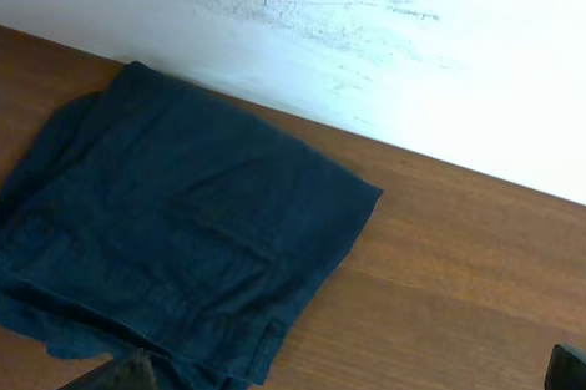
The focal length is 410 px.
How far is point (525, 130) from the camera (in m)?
0.375
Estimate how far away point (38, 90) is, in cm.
40.6
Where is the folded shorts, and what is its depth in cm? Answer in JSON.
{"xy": [167, 249], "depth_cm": 33.7}
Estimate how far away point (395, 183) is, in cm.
43.6
